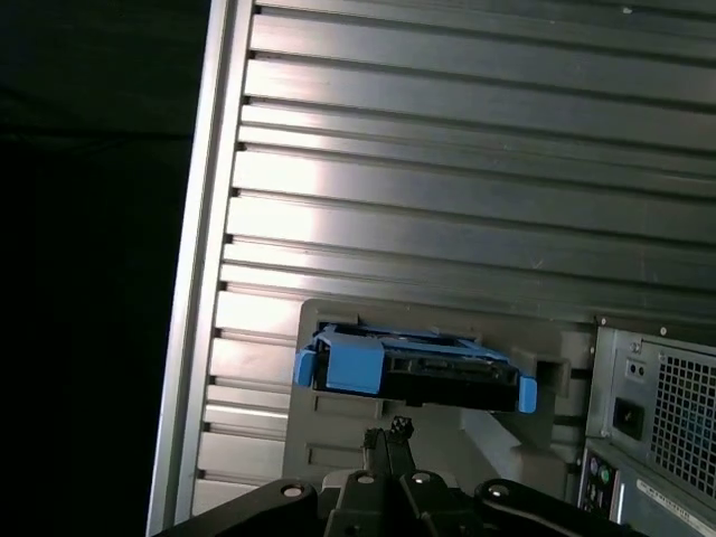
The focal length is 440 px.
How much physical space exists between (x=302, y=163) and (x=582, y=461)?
33.8cm

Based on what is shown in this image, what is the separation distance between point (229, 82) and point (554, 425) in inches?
15.74

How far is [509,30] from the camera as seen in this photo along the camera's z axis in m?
0.375

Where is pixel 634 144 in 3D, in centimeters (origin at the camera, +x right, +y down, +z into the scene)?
(23.8, -11.1, 37.7)

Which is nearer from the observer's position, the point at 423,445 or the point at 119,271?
the point at 423,445

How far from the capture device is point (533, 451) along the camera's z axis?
0.762 feet

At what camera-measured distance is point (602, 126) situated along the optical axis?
374 mm

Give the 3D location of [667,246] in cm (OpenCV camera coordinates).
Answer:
(26.4, -2.3, 37.3)

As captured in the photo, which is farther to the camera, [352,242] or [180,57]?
[180,57]

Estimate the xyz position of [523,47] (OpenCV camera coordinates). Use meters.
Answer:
(0.141, -0.193, 0.375)

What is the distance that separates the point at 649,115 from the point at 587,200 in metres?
0.091

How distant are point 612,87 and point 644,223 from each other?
0.119m

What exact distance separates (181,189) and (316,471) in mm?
1003

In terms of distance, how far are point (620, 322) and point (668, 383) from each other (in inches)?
2.31

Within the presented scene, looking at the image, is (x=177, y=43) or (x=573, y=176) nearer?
(x=573, y=176)

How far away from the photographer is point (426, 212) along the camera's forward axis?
0.374 m

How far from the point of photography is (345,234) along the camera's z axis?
37.3 cm

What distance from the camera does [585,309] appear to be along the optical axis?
37.2 centimetres

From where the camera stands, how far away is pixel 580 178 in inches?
14.70

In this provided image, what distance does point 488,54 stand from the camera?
0.375 meters

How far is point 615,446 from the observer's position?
1.113 feet
